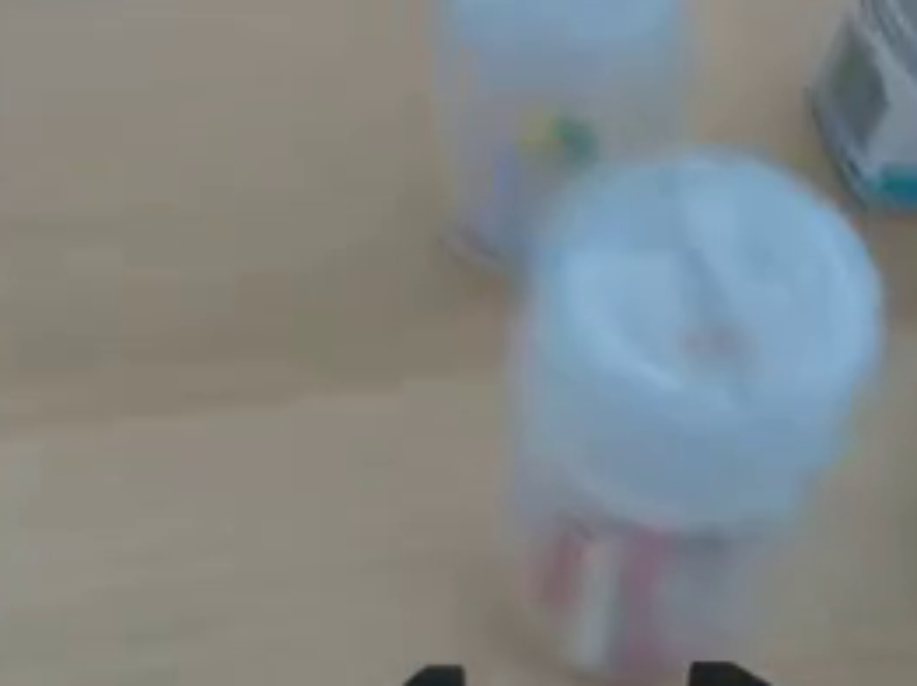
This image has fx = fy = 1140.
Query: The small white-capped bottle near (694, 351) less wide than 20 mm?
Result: nope
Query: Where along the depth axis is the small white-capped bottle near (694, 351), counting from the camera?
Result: approximately 0.100 m
